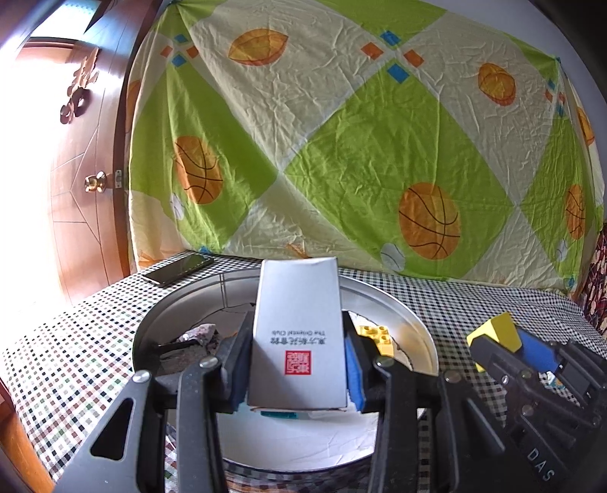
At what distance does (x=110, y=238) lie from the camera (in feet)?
1.767

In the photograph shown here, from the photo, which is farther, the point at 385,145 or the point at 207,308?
the point at 385,145

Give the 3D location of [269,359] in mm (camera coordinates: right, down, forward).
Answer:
(-12, 42, 91)

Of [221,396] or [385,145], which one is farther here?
[385,145]

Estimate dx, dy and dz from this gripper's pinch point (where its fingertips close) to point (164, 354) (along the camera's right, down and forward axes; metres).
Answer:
(-0.114, 0.047, 0.034)

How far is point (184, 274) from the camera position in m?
0.418

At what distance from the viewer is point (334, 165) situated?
41.2cm

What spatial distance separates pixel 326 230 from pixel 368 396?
0.429 metres

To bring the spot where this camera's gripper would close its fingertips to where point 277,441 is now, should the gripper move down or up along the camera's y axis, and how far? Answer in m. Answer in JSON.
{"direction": "down", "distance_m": 0.105}

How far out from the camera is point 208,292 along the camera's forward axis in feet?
0.910

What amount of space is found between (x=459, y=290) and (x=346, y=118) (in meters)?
0.425

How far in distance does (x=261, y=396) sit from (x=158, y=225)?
0.609 m

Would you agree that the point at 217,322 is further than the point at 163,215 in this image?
No

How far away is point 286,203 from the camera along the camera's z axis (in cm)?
47.6

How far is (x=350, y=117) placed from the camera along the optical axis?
37.0cm

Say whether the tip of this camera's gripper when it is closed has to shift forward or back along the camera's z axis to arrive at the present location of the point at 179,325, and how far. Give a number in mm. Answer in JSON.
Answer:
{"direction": "forward", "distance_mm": 106}

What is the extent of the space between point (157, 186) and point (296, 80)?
1.389 ft

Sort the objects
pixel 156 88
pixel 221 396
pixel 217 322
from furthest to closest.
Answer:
1. pixel 156 88
2. pixel 217 322
3. pixel 221 396

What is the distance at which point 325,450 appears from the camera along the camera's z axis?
129mm

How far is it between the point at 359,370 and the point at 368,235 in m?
0.416

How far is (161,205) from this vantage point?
528 millimetres

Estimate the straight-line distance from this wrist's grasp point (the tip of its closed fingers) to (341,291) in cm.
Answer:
18.0

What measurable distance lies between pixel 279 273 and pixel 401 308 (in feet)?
0.563

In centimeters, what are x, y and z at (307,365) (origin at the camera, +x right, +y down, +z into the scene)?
(0.5, 4.4, 8.9)

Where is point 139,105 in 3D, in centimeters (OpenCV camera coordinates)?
(-41.3, -40.5, 40.1)

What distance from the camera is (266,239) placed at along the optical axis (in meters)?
0.504

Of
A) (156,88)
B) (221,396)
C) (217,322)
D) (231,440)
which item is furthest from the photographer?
(156,88)
